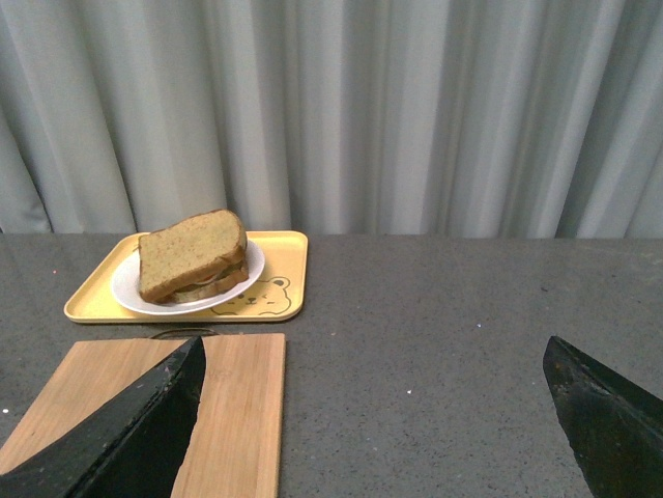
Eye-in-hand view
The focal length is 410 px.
**Between the spot at (x=495, y=443) and the spot at (x=36, y=157), how much farther out is the latter? A rough figure will do. Reply in plain English.**
Along the optical axis, the spot at (x=36, y=157) is offset behind the spot at (x=495, y=443) by 0.31 m.

**In three-dimensional space, how far apart are the spot at (x=17, y=446) and the spot at (x=347, y=177)? A rough figure will do. Reply in plain English.**
From the spot at (x=17, y=446) to the spot at (x=347, y=177) it is 0.54 m.

**does the spot at (x=606, y=61) sit further than 0.9 m away from the lens**
Nope.

**the depth at the spot at (x=17, y=446)? A rough figure will do. Reply in plain English.**
From where the picture was taken, the spot at (x=17, y=446) is about 0.36 m away.

**I want the one farther from the camera, the spot at (x=587, y=305) or the spot at (x=347, y=177). Reply in plain English.**
Between the spot at (x=587, y=305) and the spot at (x=347, y=177), the greater distance from the camera belongs to the spot at (x=347, y=177).

**How far from the camera would you say the spot at (x=630, y=304) is? A rough figure will do. Reply in plain English.**
Measured from the camera, the spot at (x=630, y=304) is 0.55 m away.

